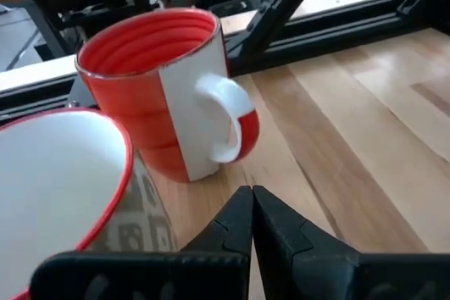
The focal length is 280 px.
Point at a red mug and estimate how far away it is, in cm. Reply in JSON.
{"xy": [159, 89], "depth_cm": 13.9}
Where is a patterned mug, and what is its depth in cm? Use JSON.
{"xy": [32, 191], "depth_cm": 11.5}
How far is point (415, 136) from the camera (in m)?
0.212
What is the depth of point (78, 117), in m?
0.116
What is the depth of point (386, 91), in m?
0.254
